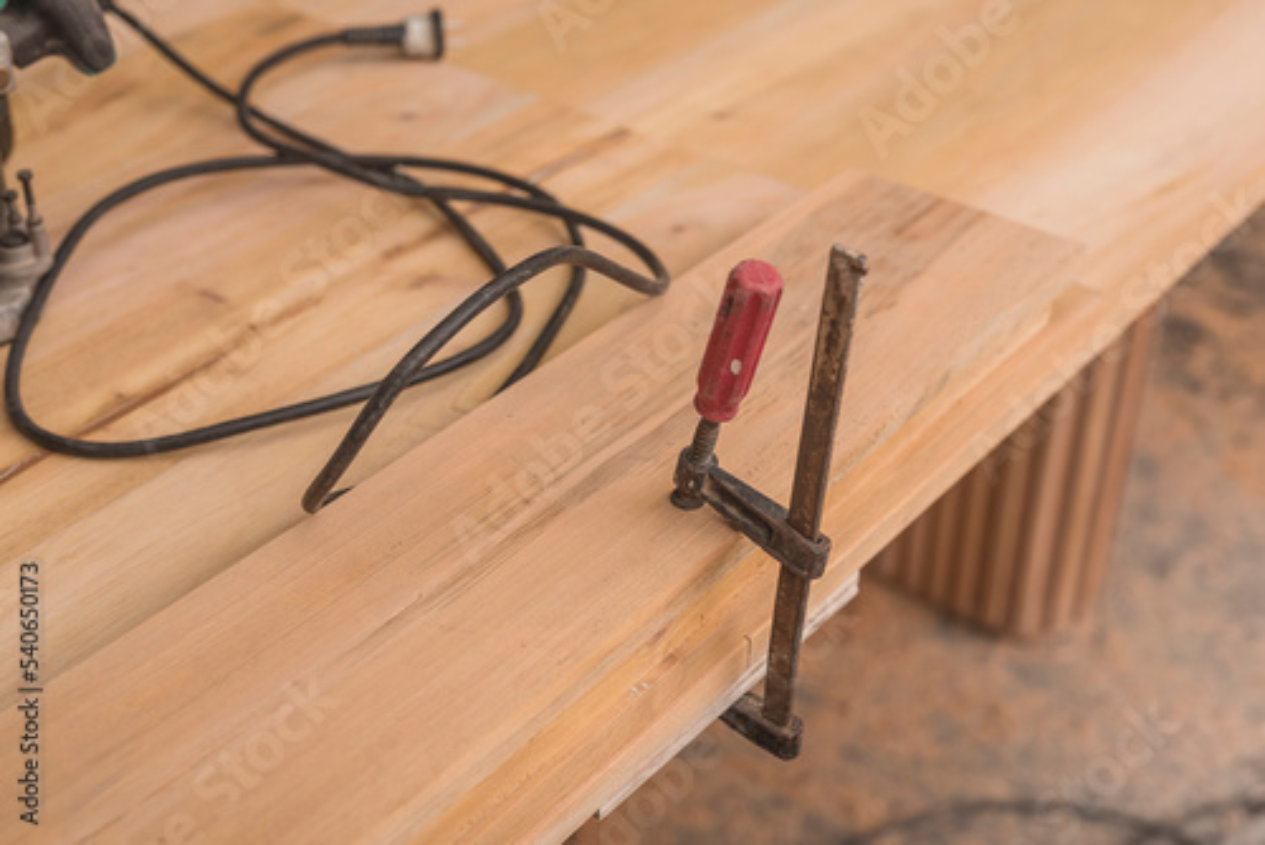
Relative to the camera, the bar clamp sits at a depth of 122 centimetres.
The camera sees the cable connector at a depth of 175 centimetres.
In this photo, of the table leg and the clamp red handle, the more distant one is the table leg.
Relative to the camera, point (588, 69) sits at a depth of 177 centimetres.
